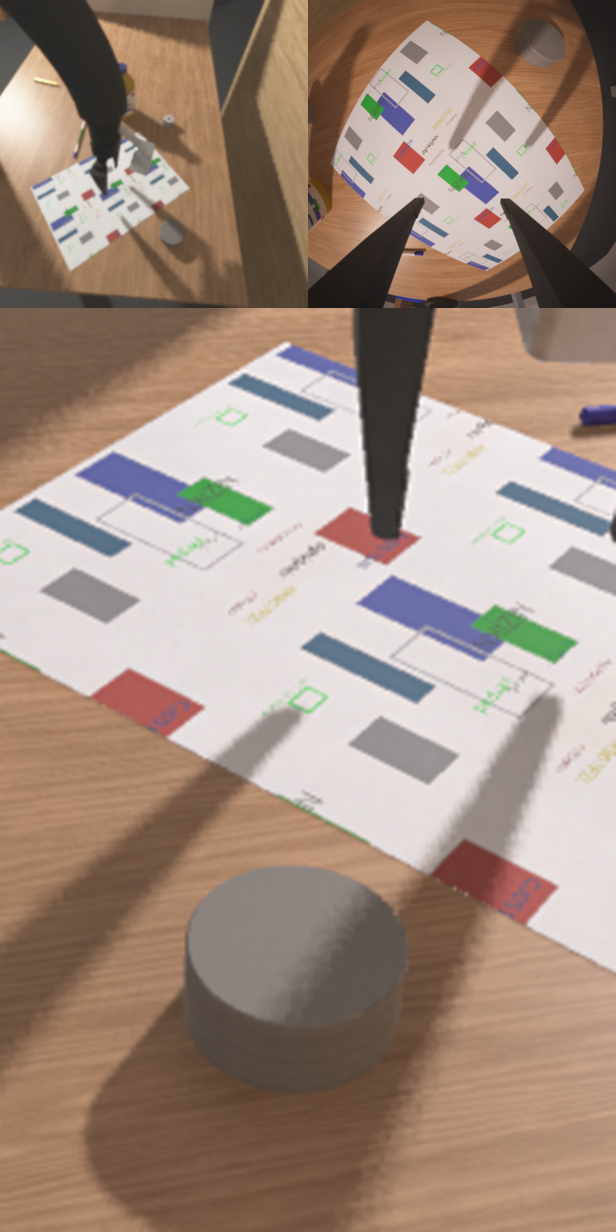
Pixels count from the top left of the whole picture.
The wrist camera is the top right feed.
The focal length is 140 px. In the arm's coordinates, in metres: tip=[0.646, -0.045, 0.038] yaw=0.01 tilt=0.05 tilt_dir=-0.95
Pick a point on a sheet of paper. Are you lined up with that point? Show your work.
Sheet of paper: pixel (453, 149)
Where the gripper would land: (461, 185)
Gap right in the picture ≈ -0.008 m
Gap up in the picture ≈ 0.037 m
Picture right, in the arm's axes = (cos(yaw), sin(yaw)) = (cos(0.01), sin(0.01)) = (1.000, 0.010)
Picture up, in the arm's axes = (-sin(yaw), cos(yaw)) = (-0.010, 1.000)
Move = gap right · picture right + gap up · picture up = -0.008 · (1.000, 0.010) + 0.037 · (-0.010, 1.000) = (-0.008, 0.037) m
Goal = tip + move = (0.646, -0.045) + (-0.008, 0.037) = (0.638, -0.008) m
Distance to move = √((-0.008)² + 0.037²) = 0.038 m
Lined up (within 0.02 m)? 0.038 ≥ 0.02, so no
